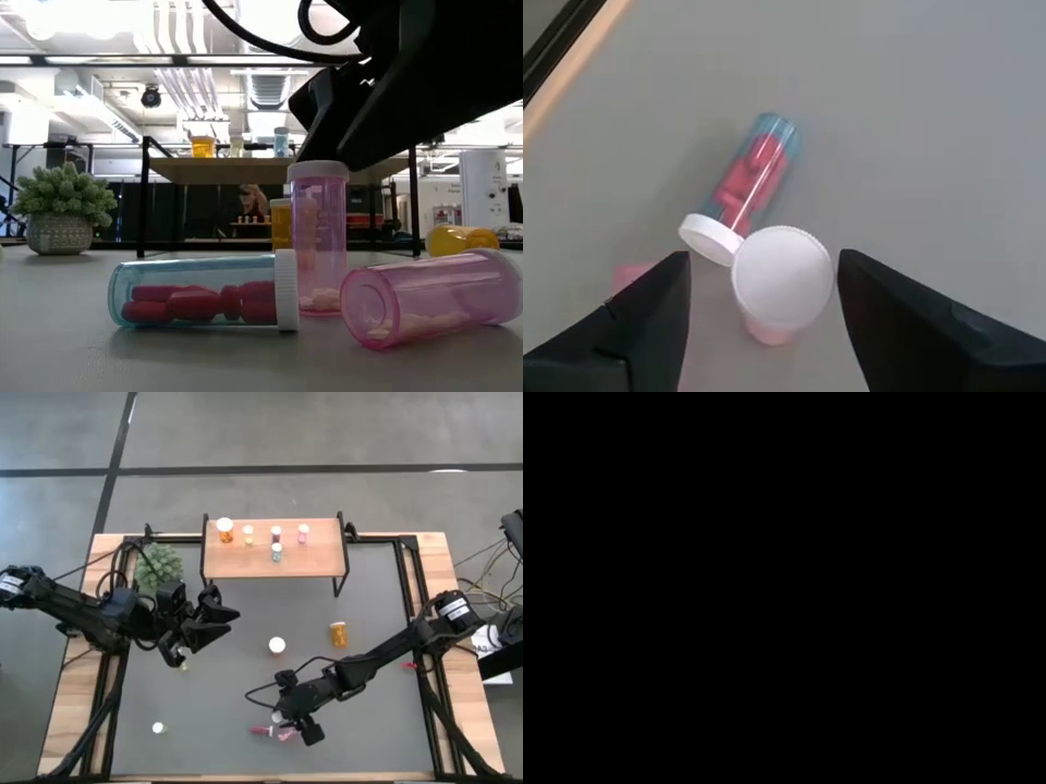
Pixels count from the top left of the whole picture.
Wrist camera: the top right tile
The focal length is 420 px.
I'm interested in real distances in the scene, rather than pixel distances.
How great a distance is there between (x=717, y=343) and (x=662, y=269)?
0.271 feet

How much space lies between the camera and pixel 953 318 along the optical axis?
0.243 ft

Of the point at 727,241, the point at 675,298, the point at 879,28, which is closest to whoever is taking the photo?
the point at 675,298

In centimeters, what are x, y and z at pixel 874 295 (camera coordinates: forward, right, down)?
(9.1, 1.9, 2.1)

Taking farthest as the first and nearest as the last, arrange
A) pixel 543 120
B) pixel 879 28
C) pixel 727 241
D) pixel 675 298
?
pixel 879 28
pixel 543 120
pixel 727 241
pixel 675 298

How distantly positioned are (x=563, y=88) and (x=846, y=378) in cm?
19.8

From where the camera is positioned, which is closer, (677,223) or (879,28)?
(677,223)

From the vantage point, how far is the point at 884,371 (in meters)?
0.088

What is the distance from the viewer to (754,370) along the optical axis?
158 mm

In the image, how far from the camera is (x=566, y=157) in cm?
19.6

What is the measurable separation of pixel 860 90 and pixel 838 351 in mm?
130

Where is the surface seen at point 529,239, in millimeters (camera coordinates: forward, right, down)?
(176, -114, 20)

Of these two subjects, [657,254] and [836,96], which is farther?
[836,96]

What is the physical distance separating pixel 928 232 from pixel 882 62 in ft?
0.320

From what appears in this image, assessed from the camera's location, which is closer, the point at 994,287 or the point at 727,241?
the point at 727,241

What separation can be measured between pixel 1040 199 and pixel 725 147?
0.143 metres

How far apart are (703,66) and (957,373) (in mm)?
200

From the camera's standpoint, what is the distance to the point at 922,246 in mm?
186

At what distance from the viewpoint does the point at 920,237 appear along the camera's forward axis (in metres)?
0.188

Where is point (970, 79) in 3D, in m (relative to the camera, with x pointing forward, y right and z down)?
(0.230, 0.095, -0.060)

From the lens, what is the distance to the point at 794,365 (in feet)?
0.525

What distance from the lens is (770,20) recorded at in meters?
0.244

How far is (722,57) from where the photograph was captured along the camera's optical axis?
0.230m
